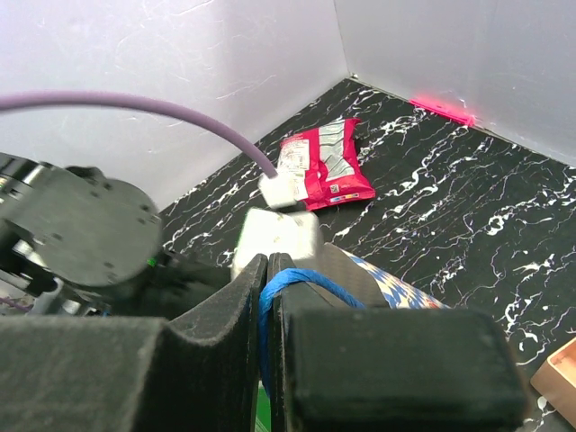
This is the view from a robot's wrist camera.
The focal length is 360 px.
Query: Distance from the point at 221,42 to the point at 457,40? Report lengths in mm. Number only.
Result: 475
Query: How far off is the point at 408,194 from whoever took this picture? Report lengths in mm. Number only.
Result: 664
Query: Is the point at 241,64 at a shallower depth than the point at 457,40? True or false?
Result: false
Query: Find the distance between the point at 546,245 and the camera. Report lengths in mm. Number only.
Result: 529
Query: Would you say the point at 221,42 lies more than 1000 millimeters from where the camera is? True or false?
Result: false
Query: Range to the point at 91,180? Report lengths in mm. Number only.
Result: 175
